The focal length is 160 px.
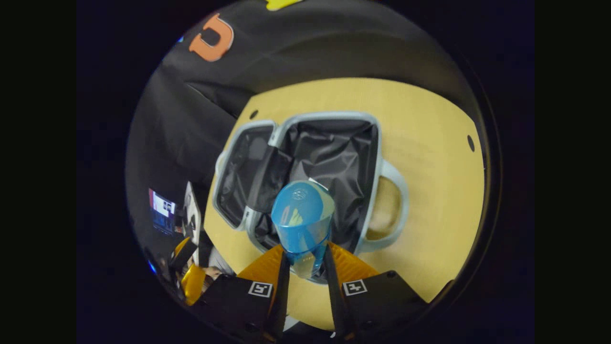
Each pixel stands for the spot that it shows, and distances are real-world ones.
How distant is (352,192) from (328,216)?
0.215m

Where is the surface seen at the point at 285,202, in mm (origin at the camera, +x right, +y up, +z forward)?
(-10, -10, 90)

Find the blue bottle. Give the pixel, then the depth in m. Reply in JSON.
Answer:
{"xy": [302, 222], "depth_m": 0.081}

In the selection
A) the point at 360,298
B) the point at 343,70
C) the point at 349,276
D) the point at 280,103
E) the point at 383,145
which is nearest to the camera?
the point at 360,298

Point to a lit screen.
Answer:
(162, 210)

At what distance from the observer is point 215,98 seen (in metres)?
0.532

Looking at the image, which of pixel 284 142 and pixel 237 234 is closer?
pixel 284 142

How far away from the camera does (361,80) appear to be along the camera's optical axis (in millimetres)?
360

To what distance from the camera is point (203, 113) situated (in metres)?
0.589

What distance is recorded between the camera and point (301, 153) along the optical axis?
366 mm

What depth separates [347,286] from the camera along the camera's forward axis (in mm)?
69

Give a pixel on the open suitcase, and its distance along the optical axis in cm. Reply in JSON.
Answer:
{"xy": [378, 157], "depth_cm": 23.3}

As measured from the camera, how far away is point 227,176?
478 millimetres

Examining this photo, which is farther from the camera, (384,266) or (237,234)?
(237,234)

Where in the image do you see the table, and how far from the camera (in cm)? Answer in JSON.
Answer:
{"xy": [429, 157], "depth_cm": 24.8}

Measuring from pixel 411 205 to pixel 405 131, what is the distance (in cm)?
19.0

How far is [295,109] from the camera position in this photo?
0.457 meters

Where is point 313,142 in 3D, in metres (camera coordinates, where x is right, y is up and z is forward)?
(0.026, 0.119, 0.357)

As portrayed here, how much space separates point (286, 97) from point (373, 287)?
2.079 ft

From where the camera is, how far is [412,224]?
9.63 inches

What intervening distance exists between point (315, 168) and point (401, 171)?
186 mm
